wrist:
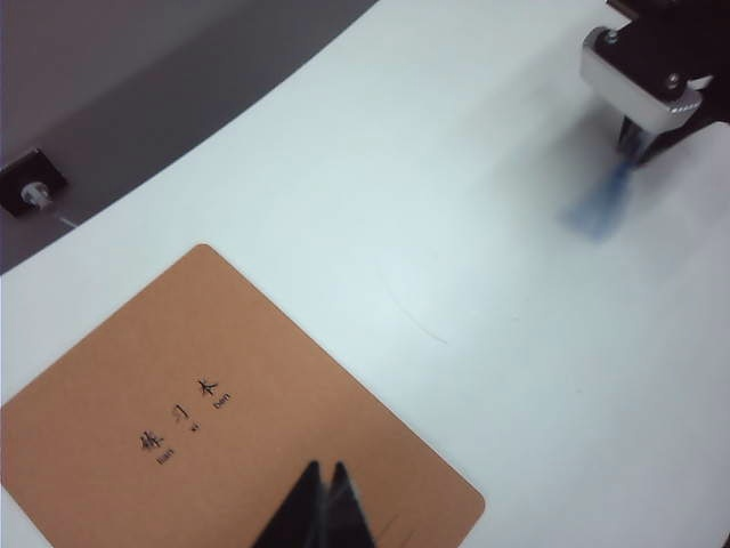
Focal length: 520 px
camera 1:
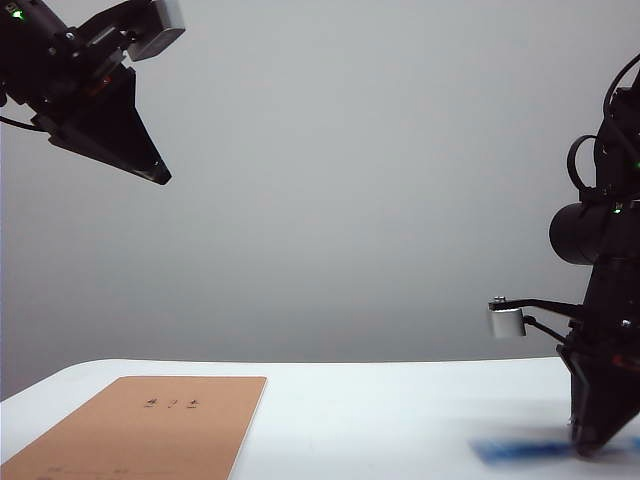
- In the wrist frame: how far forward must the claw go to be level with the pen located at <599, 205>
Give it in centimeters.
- approximately 31.0 cm
